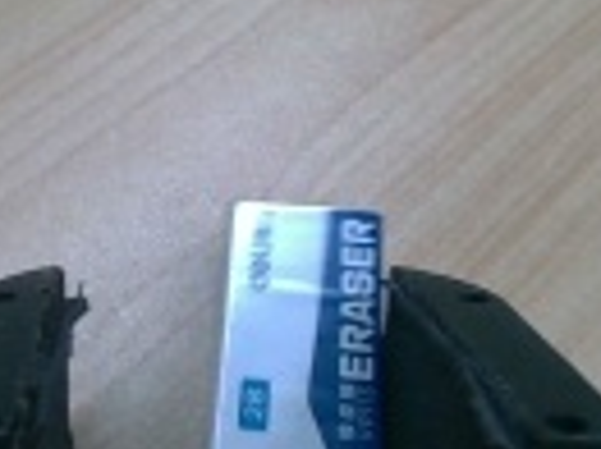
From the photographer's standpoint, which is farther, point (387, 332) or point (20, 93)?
point (20, 93)

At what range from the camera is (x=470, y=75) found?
0.147m

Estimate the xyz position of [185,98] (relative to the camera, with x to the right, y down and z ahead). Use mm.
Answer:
(-16, -17, 138)

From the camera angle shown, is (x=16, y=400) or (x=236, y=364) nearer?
(x=16, y=400)

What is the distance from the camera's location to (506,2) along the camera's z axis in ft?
0.513

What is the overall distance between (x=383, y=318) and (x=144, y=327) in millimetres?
33

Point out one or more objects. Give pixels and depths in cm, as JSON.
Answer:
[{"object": "white eraser", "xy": [295, 410], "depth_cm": 9.1}]

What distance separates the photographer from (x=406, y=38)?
0.491 feet

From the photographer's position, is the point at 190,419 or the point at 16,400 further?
the point at 190,419

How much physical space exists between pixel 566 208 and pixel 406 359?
54mm

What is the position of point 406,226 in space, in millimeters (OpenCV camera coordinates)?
(13, 0, 132)

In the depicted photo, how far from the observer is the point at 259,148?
0.135 metres

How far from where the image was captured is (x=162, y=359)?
0.116m

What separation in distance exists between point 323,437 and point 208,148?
54 millimetres

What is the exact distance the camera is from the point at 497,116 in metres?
0.144

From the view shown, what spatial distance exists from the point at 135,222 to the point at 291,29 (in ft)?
0.132

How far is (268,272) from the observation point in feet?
0.322

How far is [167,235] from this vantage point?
12.5 cm
